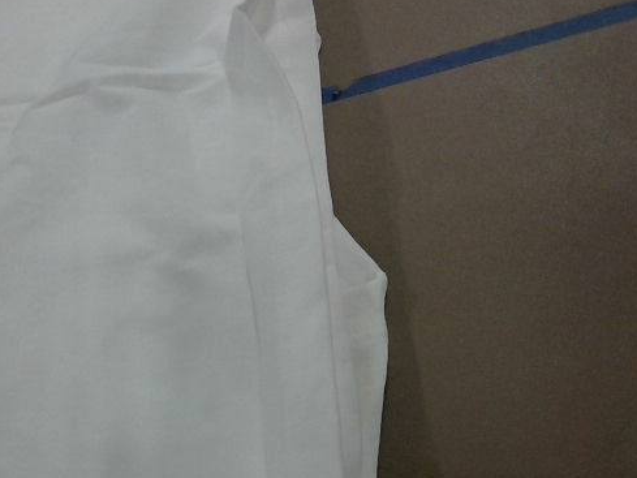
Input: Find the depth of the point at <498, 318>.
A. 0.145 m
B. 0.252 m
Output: B
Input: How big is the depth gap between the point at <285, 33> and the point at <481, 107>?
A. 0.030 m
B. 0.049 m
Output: B
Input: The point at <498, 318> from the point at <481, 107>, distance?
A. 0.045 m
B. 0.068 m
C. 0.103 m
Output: C
